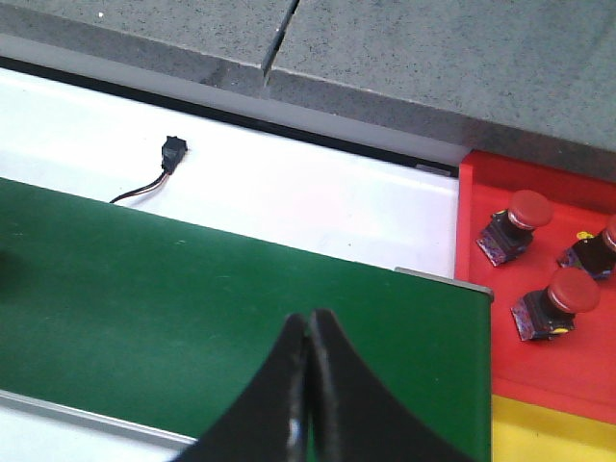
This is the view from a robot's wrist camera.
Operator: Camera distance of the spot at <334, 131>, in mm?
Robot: 512 millimetres
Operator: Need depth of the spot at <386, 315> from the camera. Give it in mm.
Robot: 349 millimetres
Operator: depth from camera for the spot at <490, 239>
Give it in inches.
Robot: 18 inches
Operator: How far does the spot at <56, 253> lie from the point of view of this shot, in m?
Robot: 0.35 metres
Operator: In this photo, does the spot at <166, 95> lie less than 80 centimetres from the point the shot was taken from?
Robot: yes
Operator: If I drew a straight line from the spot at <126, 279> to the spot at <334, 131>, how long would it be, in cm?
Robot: 27 centimetres
